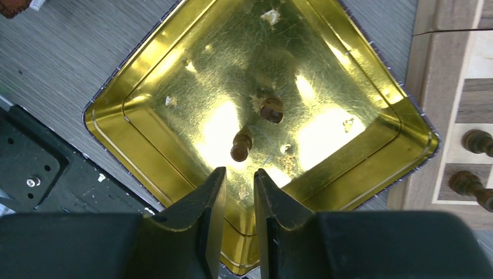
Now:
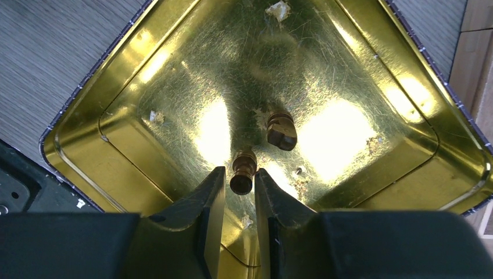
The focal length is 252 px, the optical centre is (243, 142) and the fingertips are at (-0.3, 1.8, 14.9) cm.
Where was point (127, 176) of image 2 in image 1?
[145, 149]
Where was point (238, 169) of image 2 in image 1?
[237, 143]
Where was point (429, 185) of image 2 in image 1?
[393, 158]
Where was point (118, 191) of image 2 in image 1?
[138, 159]
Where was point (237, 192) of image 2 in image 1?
[235, 159]
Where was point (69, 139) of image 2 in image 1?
[102, 113]
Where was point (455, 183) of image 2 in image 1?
[411, 153]
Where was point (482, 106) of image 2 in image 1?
[428, 91]
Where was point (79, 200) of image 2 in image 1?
[100, 175]
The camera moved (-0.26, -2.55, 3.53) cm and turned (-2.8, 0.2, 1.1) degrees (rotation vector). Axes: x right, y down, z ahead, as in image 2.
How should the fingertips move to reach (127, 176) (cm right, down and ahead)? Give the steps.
In image 1: (145, 149)
Lens distortion: small
Corrected for the turn = (145, 149) rotated by (2.8, -0.2, -1.1) degrees = (144, 139)
Parallax in y = 139 - 176 = -37 px
Pixels from centre = 139 - 142 = -3 px
Depth = (focal length * move down - pixels from centre * move ahead) / parallax = (252 * (-2.55) - (-3) * 3.53) / (-37) = (-642.6 - (-10.59)) / (-37) = -632.01 / (-37) = 17.1 cm
Right of the camera = (x - centre x) * depth / focal length = (127 - 243) * 17.1 / 252 = -7.9 cm
Down from the camera = (y - centre y) * depth / focal length = (176 - 142) * 17.1 / 252 = 2.3 cm
Offset = (right, down, depth) - fingertips = (-7.9, 2.3, 17.1) - (-0.3, 1.8, 14.9) = (-7.6, 0.5, 2.2) cm
Between the fingers? no
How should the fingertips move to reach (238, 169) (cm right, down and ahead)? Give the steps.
In image 1: (237, 143)
Lens distortion: small
Corrected for the turn = (237, 143) rotated by (2.8, -0.2, -1.1) degrees = (236, 131)
Parallax in y = 131 - 169 = -38 px
Pixels from centre = 131 - 142 = -11 px
Depth = (focal length * move down - pixels from centre * move ahead) / parallax = (252 * (-2.55) - (-11) * 3.53) / (-38) = (-642.6 - (-38.83)) / (-38) = -603.77 / (-38) = 15.9 cm
Right of the camera = (x - centre x) * depth / focal length = (238 - 243) * 15.9 / 252 = -0.3 cm
Down from the camera = (y - centre y) * depth / focal length = (169 - 142) * 15.9 / 252 = 1.7 cm
Offset = (right, down, depth) - fingertips = (-0.3, 1.7, 15.9) - (-0.3, 1.8, 14.9) = (0.0, -0.1, 1.0) cm
Between the fingers? maybe
